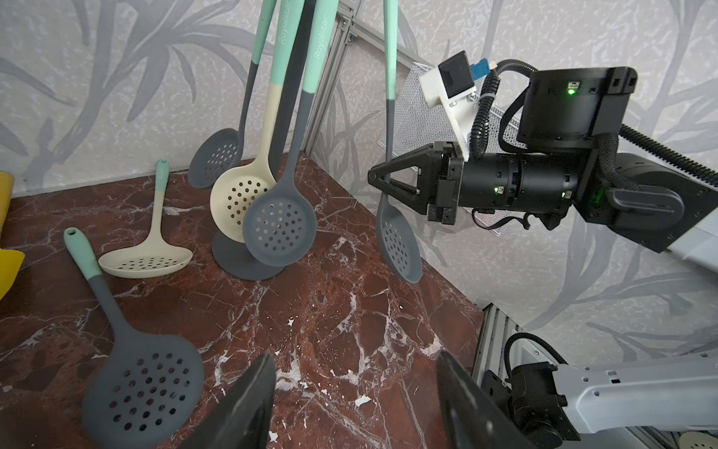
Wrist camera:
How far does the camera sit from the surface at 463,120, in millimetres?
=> around 250 millimetres
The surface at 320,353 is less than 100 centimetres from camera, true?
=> yep
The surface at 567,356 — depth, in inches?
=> around 25.2 inches
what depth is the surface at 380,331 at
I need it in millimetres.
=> around 481 millimetres
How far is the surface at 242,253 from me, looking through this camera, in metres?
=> around 0.463 metres
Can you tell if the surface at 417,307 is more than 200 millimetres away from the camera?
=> yep
